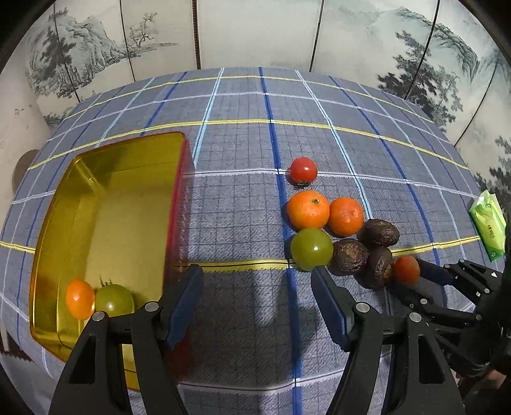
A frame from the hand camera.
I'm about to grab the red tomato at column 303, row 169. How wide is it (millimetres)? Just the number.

30

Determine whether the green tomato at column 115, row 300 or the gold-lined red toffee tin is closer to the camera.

green tomato

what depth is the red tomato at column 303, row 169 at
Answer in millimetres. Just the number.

197

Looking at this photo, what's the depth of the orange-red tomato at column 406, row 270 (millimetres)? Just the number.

141

